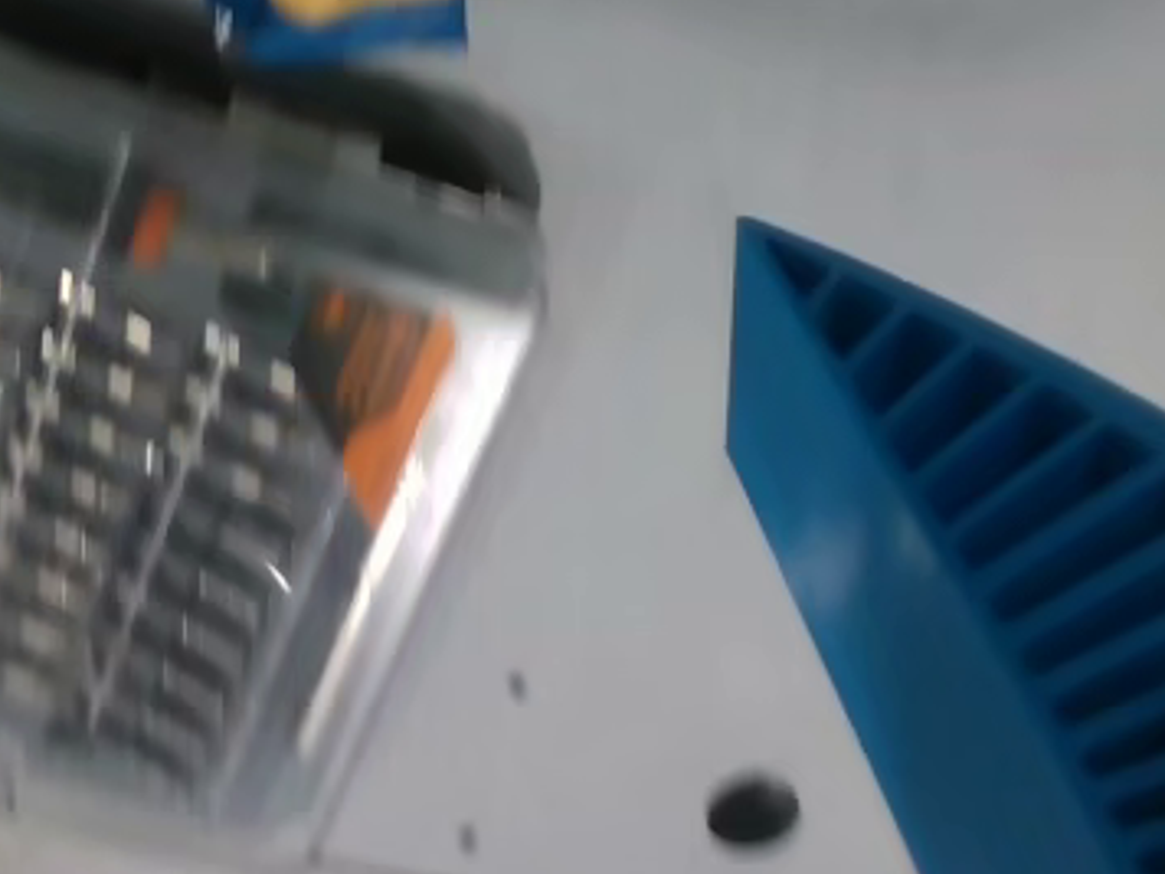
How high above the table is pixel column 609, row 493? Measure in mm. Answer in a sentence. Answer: Relative to the table, the height of pixel column 609, row 493 is 0 mm.
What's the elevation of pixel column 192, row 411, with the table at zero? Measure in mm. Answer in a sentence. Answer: Measured up from the table, pixel column 192, row 411 is at 20 mm.
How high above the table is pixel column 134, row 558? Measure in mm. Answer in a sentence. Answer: Pixel column 134, row 558 is 20 mm above the table.
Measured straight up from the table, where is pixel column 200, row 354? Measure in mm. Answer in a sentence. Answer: Pixel column 200, row 354 is 20 mm above the table.
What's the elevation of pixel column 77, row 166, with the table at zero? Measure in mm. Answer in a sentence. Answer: Pixel column 77, row 166 is 17 mm above the table.
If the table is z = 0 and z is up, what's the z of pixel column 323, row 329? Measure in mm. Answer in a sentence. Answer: Relative to the table, the height of pixel column 323, row 329 is 22 mm.
